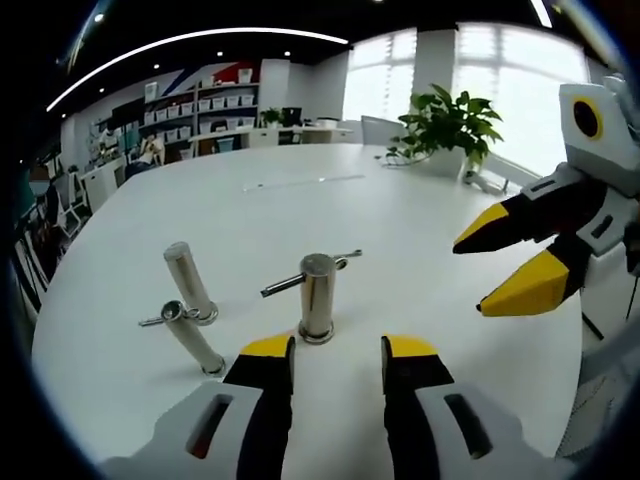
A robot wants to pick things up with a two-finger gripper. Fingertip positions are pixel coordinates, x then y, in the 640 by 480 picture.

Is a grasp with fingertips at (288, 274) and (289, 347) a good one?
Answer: Yes

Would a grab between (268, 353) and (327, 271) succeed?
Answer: Yes

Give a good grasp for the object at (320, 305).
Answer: [[245, 318], [361, 294]]

